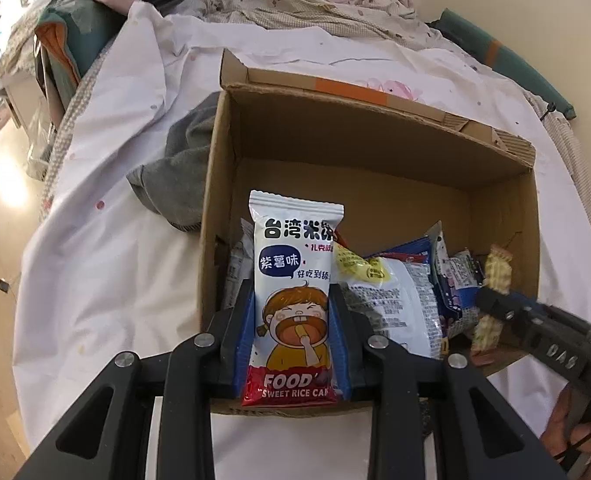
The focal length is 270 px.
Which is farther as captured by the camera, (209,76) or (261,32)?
(261,32)

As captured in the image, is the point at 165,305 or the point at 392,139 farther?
the point at 165,305

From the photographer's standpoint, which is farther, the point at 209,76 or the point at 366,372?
the point at 209,76

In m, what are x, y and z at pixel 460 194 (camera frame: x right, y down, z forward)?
(0.196, -0.050, 0.272)

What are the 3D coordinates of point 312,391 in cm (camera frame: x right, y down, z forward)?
(0.7, 6.2, 9.6)

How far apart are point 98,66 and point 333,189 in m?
0.404

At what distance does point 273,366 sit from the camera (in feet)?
0.323

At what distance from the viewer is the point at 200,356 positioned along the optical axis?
0.071 m

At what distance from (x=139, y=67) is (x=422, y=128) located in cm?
40.5

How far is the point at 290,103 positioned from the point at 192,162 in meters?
0.150

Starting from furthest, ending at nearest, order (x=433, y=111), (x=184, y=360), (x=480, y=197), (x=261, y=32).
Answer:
1. (x=261, y=32)
2. (x=433, y=111)
3. (x=480, y=197)
4. (x=184, y=360)

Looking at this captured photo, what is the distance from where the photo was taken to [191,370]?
65 mm

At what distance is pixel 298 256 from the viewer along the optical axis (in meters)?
0.111

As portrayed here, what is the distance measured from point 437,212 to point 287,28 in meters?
0.676

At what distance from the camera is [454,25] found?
2.827ft

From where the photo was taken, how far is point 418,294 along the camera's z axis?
0.146 m

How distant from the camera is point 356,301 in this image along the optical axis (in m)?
0.140

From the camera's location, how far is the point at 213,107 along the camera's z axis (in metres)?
0.298

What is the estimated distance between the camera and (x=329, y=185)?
0.791 ft

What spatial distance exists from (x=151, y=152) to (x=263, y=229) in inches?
10.67

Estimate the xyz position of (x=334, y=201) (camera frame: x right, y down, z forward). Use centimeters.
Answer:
(3.5, -3.4, 24.0)

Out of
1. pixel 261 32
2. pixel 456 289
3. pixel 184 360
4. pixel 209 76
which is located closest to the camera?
pixel 184 360

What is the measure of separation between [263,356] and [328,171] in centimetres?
18.5
